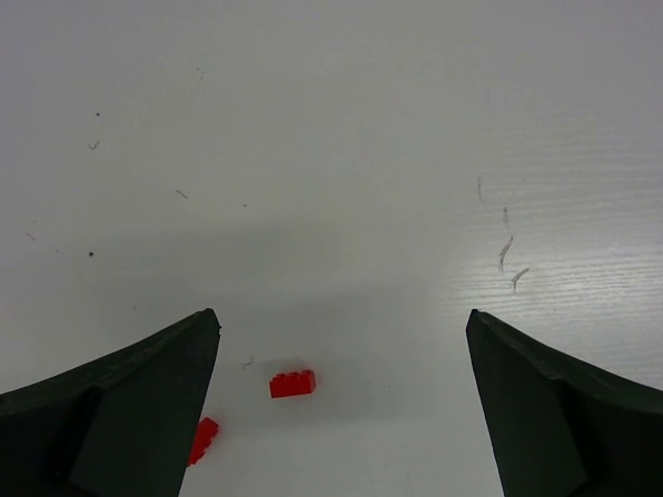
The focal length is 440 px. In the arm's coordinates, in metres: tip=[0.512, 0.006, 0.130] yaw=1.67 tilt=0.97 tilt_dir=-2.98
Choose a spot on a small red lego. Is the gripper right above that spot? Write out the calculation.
Small red lego: pixel (293, 384)
Where the gripper would land: (364, 316)
Error right in the image ≈ -0.041 m
Error up in the image ≈ -0.038 m
Image right, in the arm's axes = (cos(yaw), sin(yaw)) = (cos(1.67), sin(1.67)) = (-0.099, 0.995)
Image up, in the arm's axes = (-sin(yaw), cos(yaw)) = (-0.995, -0.099)
Move = error right · image right + error up · image up = -0.041 · (-0.099, 0.995) + (-0.038) · (-0.995, -0.099) = (0.042, -0.037) m
Target = tip + move = (0.512, 0.006) + (0.042, -0.037) = (0.554, -0.031) m
Distance to move = √(0.042² + (-0.037)²) = 0.056 m
Lined up (within 0.02 m)? 0.056 ≥ 0.02, so no
